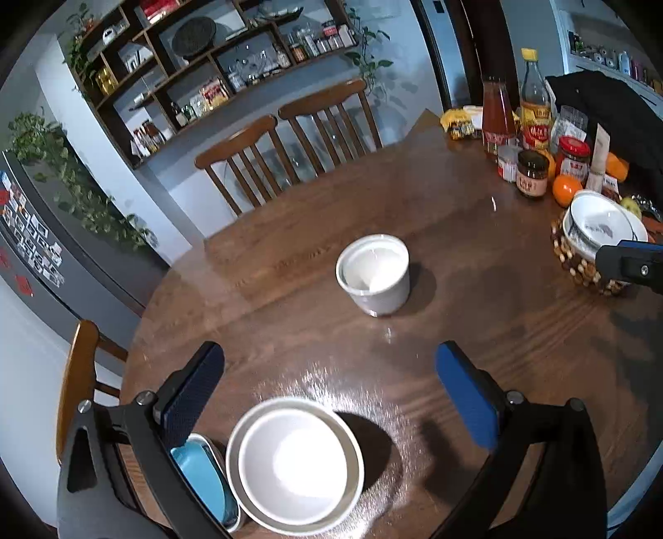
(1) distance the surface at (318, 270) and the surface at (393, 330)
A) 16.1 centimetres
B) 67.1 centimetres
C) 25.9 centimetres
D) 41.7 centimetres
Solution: A
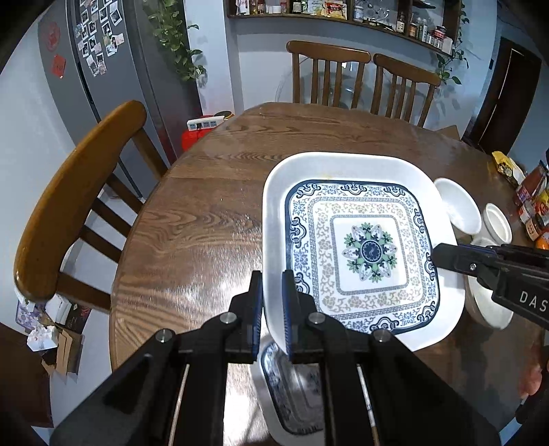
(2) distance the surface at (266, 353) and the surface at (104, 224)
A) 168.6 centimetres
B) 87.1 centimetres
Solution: A
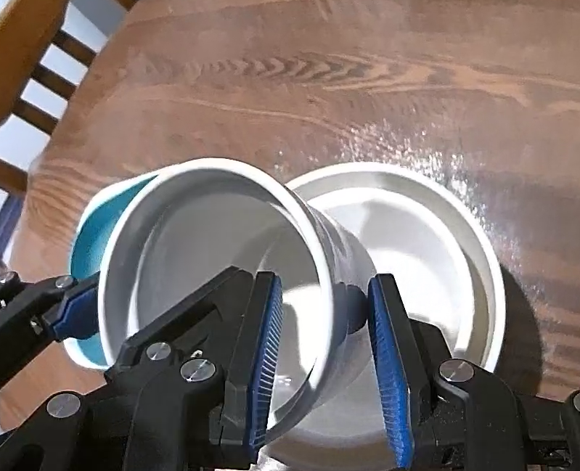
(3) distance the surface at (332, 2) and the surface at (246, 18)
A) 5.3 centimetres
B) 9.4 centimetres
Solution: B
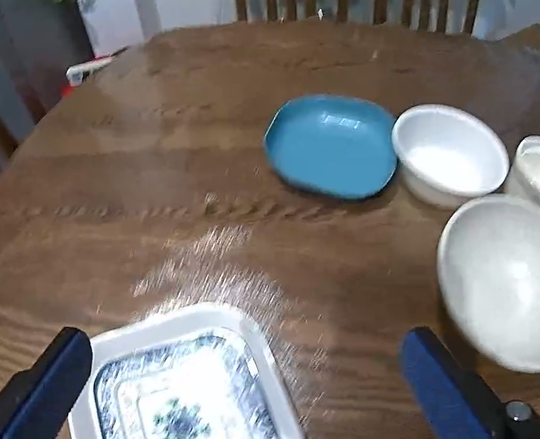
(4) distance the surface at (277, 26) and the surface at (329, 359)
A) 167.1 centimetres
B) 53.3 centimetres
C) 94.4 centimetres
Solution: B
